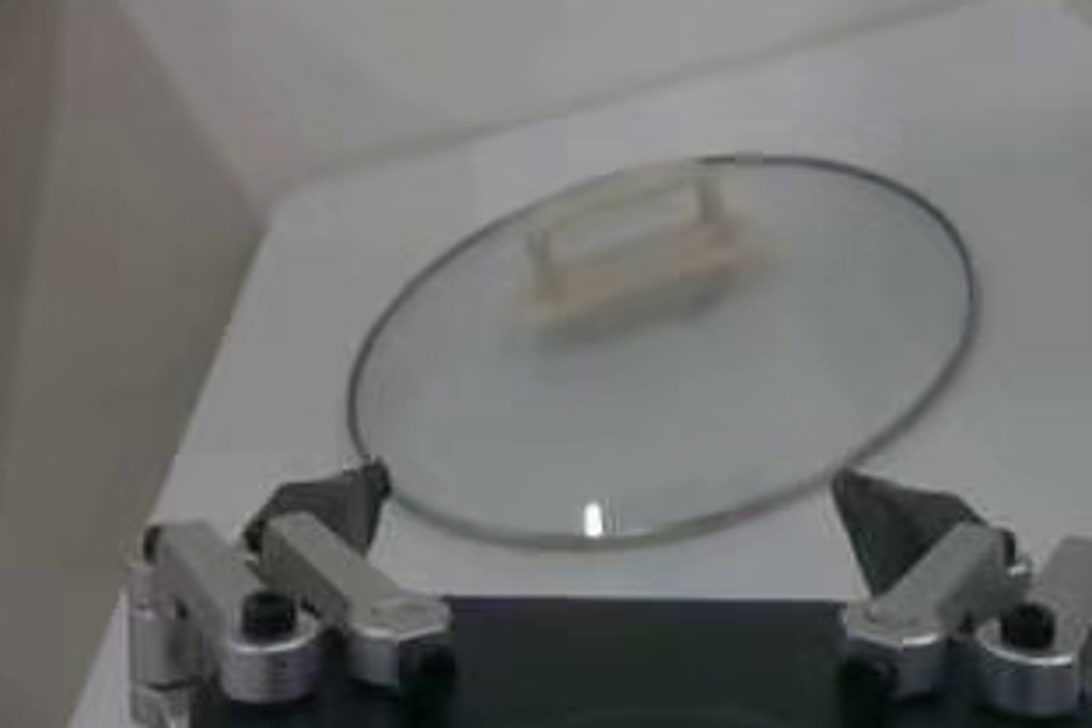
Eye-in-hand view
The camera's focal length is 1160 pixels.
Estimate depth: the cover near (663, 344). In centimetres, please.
49.6 cm
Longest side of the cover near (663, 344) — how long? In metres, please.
0.273 m
